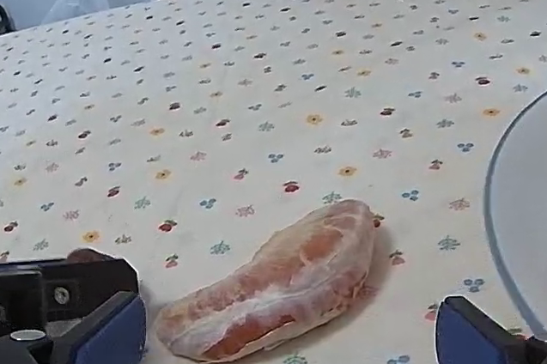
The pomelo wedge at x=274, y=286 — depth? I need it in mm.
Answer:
205
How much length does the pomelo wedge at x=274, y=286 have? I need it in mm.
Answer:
82
